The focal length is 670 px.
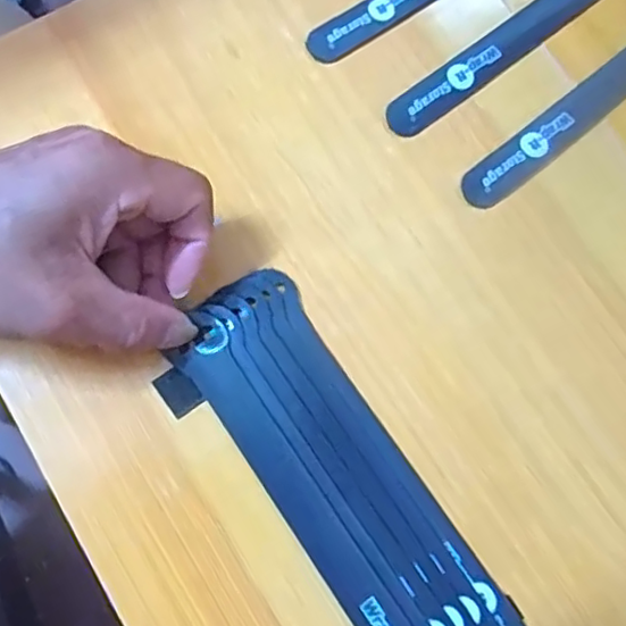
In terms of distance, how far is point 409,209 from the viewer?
307 mm

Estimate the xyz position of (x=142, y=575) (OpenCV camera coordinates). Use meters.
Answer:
(-0.072, 0.110, 0.283)

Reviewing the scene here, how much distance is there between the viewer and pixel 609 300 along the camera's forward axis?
0.31 metres

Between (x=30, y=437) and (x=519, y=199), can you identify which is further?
(x=519, y=199)

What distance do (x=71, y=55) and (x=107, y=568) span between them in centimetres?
23.4

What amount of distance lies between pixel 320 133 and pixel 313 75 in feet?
0.10

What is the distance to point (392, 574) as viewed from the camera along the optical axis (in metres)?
0.27

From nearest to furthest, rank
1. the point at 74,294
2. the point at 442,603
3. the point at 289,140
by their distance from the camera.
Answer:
1. the point at 74,294
2. the point at 442,603
3. the point at 289,140

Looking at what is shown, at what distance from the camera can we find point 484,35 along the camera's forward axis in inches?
12.87

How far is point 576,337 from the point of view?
0.985 feet

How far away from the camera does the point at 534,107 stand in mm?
322

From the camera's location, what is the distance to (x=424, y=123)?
0.32m

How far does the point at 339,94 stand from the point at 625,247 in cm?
15.1

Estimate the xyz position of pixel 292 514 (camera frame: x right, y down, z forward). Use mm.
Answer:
(-9, 81, 275)

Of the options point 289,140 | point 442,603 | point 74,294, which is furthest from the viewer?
point 289,140

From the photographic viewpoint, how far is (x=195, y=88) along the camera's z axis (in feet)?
1.01

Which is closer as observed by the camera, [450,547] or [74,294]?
[74,294]

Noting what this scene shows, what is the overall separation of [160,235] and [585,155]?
20.3 centimetres

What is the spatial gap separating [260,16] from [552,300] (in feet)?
0.64

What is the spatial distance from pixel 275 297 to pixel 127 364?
0.225 ft

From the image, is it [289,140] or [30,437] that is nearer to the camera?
[30,437]

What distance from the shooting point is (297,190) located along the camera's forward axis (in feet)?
0.99

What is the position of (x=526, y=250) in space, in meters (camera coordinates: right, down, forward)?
(0.097, -0.029, 0.309)
